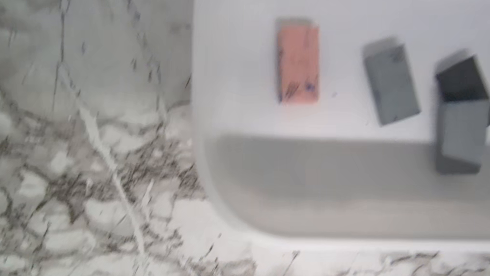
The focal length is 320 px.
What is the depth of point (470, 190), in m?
0.22
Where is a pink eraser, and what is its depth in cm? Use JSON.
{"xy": [297, 36], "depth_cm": 20.0}
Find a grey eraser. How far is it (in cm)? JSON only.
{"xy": [387, 65], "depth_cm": 20.5}
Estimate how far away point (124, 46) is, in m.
0.20
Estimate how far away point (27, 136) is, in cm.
20.3
